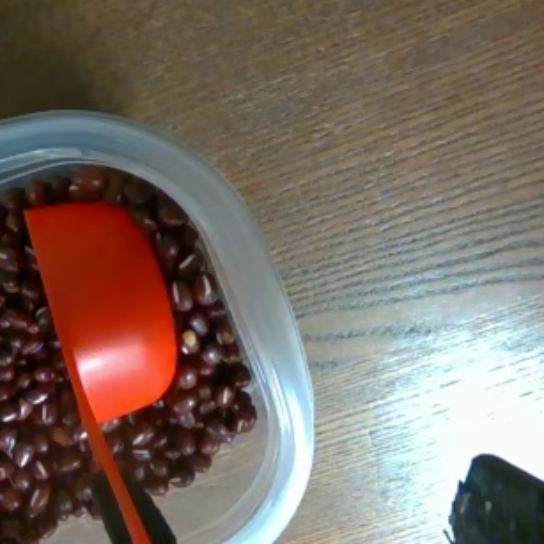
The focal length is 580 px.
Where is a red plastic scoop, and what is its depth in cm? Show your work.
Pixel: (107, 293)
Edges: (78, 402), (171, 378)
Size in the image = √((171 − 78)² + (402 − 378)²) = 96 px
Real size ≈ 2.4 cm
Depth = focal length × real size / size in the image = 580 × 2.4 / 96 = 14.5 cm
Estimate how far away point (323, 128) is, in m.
0.186
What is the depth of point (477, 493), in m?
0.090
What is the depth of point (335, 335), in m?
0.203
